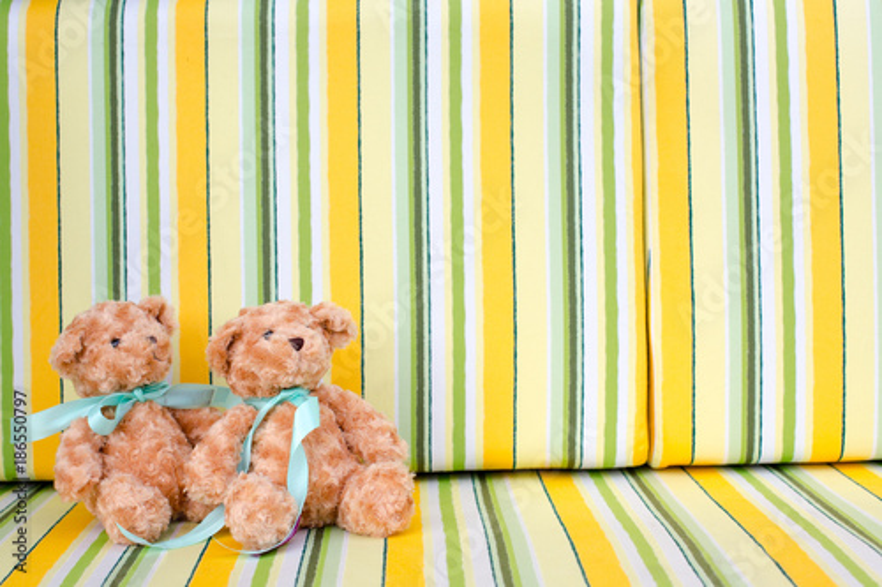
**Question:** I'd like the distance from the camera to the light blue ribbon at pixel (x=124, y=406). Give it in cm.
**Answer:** 124.9cm.

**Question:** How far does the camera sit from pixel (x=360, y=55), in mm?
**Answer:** 1386mm.

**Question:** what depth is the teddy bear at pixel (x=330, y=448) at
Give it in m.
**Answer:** 1.252m.

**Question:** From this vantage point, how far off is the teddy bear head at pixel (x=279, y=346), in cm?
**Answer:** 122.0cm.

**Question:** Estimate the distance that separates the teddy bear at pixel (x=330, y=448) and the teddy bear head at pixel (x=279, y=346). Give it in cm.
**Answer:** 11.8cm.

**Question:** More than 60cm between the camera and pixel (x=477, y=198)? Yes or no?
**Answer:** Yes.

